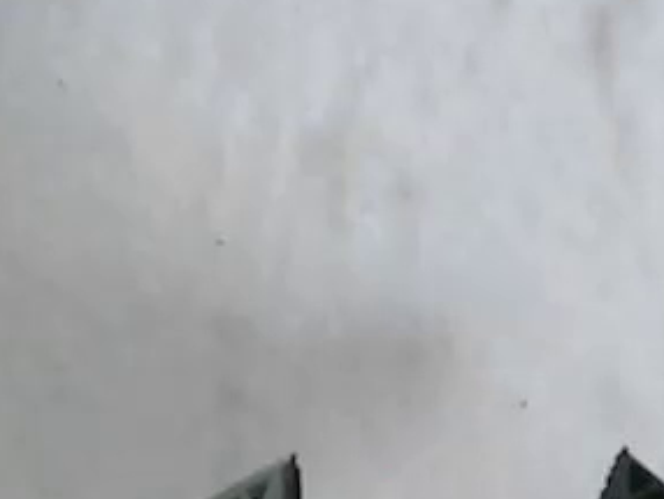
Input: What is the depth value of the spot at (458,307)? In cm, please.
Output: 15.3 centimeters.
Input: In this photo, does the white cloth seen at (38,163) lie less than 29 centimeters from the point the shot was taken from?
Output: Yes.
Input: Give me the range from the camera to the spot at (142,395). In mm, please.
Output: 162 millimeters.
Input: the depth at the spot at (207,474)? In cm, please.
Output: 16.0 centimeters.
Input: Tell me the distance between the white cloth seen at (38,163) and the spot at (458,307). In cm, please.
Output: 6.9 centimeters.
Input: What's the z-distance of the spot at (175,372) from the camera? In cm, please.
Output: 16.1 centimeters.
